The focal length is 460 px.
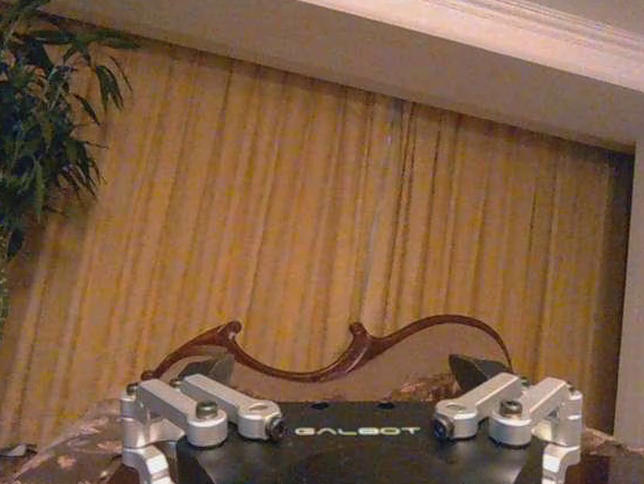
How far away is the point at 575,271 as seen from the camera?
9.656ft

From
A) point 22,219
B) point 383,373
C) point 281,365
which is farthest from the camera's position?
point 281,365

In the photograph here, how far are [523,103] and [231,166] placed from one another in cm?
165.1

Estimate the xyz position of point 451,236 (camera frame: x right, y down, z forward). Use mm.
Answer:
(799, -31, 2814)

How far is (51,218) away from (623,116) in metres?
3.050

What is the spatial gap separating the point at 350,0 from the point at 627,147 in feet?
6.777

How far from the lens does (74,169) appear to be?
80.60 inches

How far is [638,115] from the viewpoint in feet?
7.867

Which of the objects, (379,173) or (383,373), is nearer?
(383,373)

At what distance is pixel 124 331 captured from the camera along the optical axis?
240.8cm

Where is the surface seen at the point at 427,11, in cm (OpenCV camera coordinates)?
(46.2, -101.2, 202.0)

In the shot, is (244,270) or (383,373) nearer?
(383,373)

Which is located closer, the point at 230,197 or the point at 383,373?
the point at 383,373

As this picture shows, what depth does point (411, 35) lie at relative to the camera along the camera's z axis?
205.0 centimetres

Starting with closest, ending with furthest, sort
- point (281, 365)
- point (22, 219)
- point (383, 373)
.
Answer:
point (22, 219) < point (383, 373) < point (281, 365)

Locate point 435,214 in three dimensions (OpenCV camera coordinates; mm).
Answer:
(697, -166, 2809)

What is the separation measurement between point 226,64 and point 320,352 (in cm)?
175.1

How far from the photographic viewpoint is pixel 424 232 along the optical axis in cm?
277.8

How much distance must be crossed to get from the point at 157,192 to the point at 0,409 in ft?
4.438

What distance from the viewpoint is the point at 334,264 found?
262.9 cm

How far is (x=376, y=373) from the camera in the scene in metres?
2.055

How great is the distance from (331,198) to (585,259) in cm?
173.7

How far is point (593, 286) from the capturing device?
295.2cm
